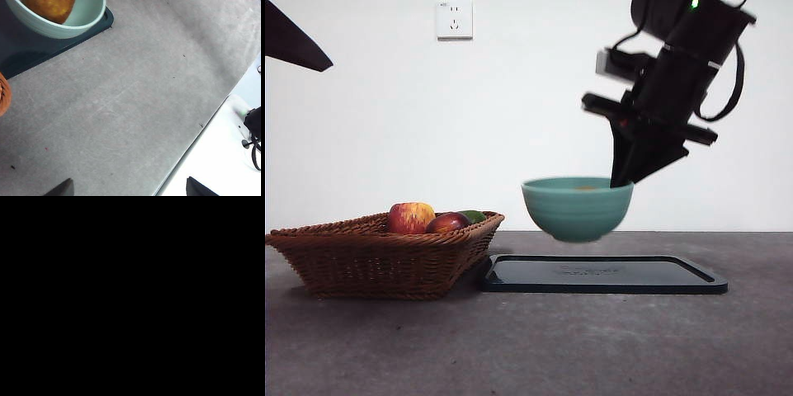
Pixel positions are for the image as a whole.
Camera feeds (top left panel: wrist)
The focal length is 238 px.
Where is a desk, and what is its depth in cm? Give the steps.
Location: (116, 105)
Edge pixels: (40, 64), (171, 168)
Apparent size = sqrt((171 - 40)^2 + (168 - 64)^2) = 167 px
Actual size ≈ 25.2 cm
Distance = focal length * actual size / apparent size = 238 * 25.2 / 167 = 35.9 cm
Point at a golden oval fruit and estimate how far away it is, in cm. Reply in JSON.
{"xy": [50, 7], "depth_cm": 30.4}
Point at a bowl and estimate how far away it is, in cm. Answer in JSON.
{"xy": [63, 32], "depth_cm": 29.0}
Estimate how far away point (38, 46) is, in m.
0.353
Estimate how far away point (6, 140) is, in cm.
28.6
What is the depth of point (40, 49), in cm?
35.1
